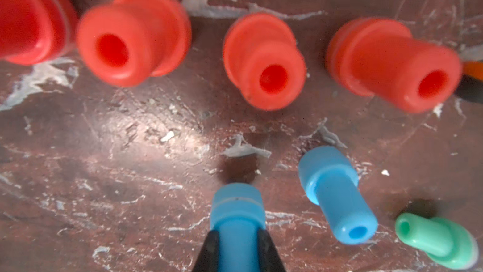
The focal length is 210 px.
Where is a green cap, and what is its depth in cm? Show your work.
Location: (437, 236)
Endpoints: (428, 256), (447, 219)
Size in the image = sqrt((447 - 428)^2 + (256 - 219)^2) = 42 px
True size ≈ 2.5 cm
Depth = focal length * true size / size in the image = 210 * 2.5 / 42 = 12.5 cm
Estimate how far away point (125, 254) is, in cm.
14.6
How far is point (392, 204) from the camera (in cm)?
13.4
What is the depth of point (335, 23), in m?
0.084
